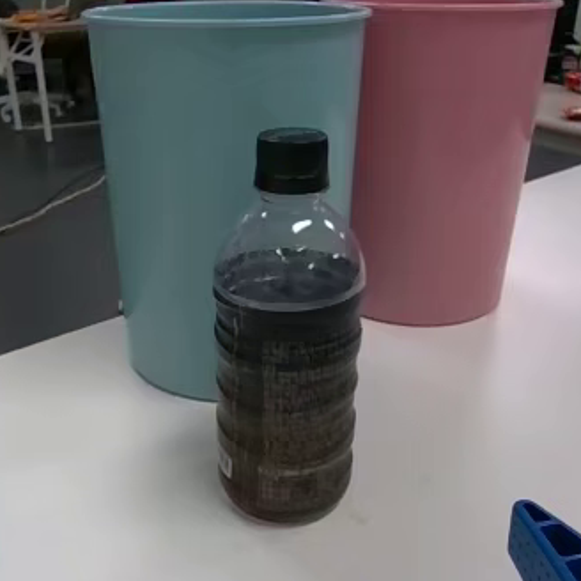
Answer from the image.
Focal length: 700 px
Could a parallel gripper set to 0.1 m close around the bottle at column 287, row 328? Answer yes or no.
Yes
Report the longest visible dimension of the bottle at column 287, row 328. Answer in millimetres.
185
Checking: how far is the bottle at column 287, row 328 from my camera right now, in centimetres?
29.0
